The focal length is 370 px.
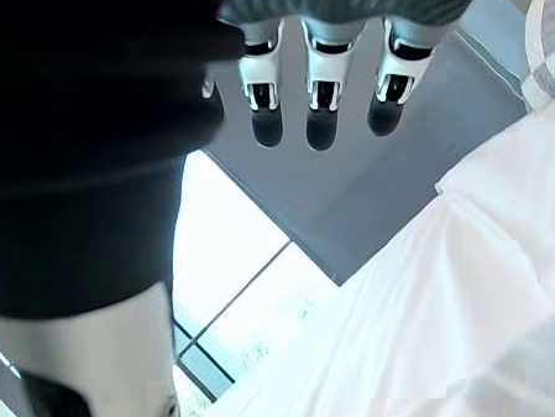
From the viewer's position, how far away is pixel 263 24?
0.127m

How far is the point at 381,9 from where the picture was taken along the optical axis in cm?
8.3

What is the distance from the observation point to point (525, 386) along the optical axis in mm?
157

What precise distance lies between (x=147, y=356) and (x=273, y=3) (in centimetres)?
7.2

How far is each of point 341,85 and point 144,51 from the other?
13.2 cm

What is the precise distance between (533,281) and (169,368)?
241 mm

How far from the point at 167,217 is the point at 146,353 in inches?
1.01

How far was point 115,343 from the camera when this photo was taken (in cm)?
6.3

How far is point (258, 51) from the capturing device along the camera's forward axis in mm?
152

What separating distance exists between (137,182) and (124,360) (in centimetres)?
3.2

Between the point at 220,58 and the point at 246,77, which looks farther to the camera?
the point at 246,77

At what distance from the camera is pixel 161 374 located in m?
0.071

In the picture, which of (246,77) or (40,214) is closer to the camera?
(40,214)

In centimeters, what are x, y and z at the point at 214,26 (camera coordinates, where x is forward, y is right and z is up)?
(5.6, -0.9, 2.6)

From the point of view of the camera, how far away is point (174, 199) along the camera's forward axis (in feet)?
0.211

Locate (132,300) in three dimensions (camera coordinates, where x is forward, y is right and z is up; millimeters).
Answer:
(63, -24, -15)

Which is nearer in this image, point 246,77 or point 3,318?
point 3,318

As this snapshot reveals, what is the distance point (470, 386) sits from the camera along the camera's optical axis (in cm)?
17.9

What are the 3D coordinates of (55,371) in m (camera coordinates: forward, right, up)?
(0.061, -0.036, -0.027)

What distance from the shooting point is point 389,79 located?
0.497ft
